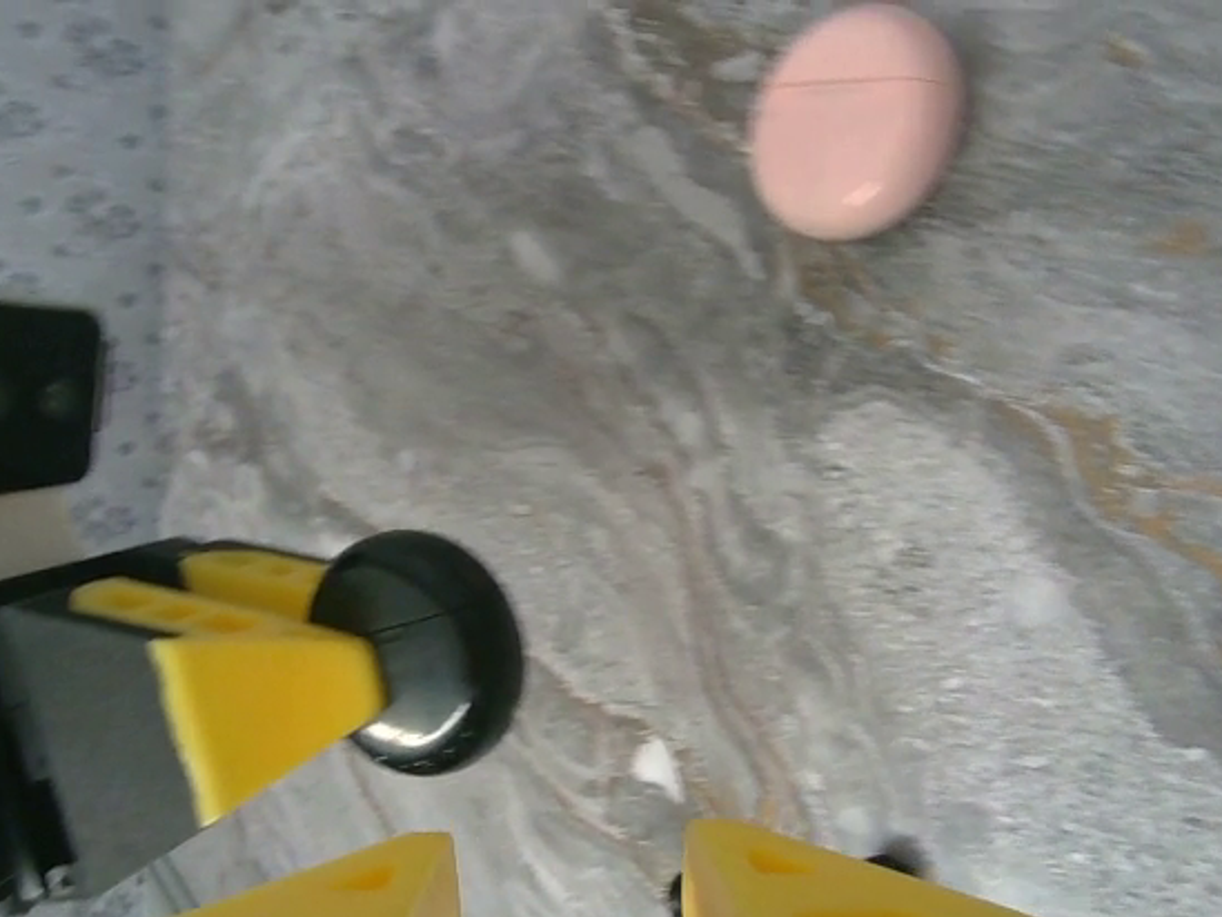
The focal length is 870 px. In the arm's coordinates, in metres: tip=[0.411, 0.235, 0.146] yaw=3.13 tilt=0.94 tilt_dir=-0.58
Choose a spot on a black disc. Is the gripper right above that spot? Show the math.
Black disc: at (419, 651)
Where the gripper would land: (1052, 695)
Error right in the picture ≈ -0.077 m
Error up in the picture ≈ 0.012 m
Picture right, in the arm's axes = (cos(yaw), sin(yaw)) = (cos(3.13), sin(3.13)) = (-1.000, 0.012)
Picture up, in the arm's axes = (-sin(yaw), cos(yaw)) = (-0.012, -1.000)
Move = error right × picture right + error up × picture up = -0.077 × (-1.000, 0.012) + 0.012 × (-0.012, -1.000) = (0.077, -0.013) m
Target = tip + move = (0.411, 0.235) + (0.077, -0.013) = (0.488, 0.222) m
Distance to move = √(0.077² + (-0.013)²) = 0.078 m
Lined up (within 0.02 m)? 0.078 ≥ 0.02, so no
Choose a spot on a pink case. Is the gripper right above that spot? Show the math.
Pink case: at (858, 123)
Where the gripper would land: (1052, 695)
Error right in the picture ≈ -0.030 m
Error up in the picture ≈ 0.124 m
Picture right, in the arm's axes = (cos(yaw), sin(yaw)) = (cos(3.13), sin(3.13)) = (-1.000, 0.012)
Picture up, in the arm's axes = (-sin(yaw), cos(yaw)) = (-0.012, -1.000)
Move = error right × picture right + error up × picture up = -0.030 × (-1.000, 0.012) + 0.124 × (-0.012, -1.000) = (0.029, -0.124) m
Target = tip + move = (0.411, 0.235) + (0.029, -0.124) = (0.440, 0.111) m
Distance to move = √(0.029² + (-0.124)²) = 0.127 m
Lined up (within 0.02 m)? 0.127 ≥ 0.02, so no
